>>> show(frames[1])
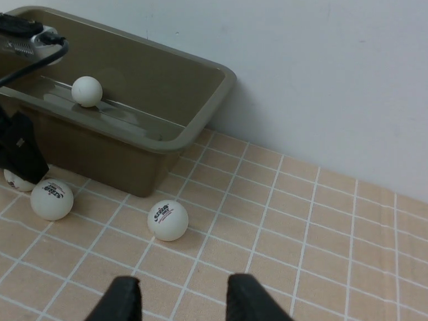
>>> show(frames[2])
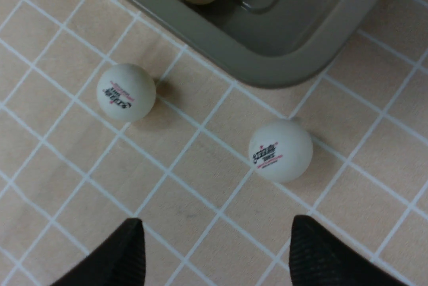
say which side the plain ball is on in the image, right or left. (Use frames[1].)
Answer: Left.
